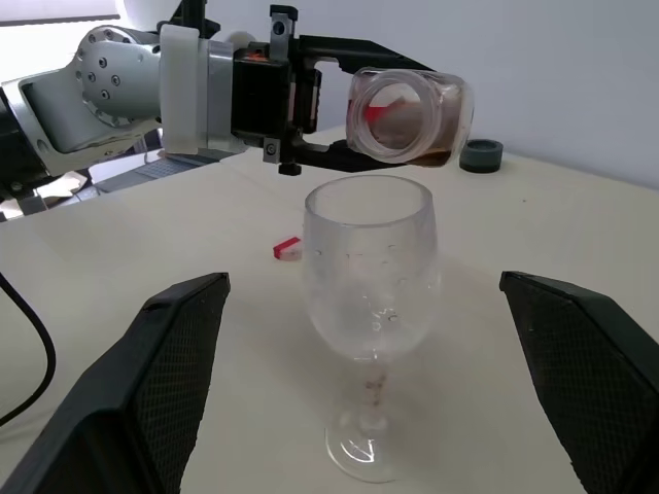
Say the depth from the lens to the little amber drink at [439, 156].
19.9 cm.
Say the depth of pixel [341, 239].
17.2 cm.
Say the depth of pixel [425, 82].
17.8 cm.
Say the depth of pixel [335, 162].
22.8 cm.
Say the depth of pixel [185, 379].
7.4 cm.
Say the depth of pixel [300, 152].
23.0 cm.
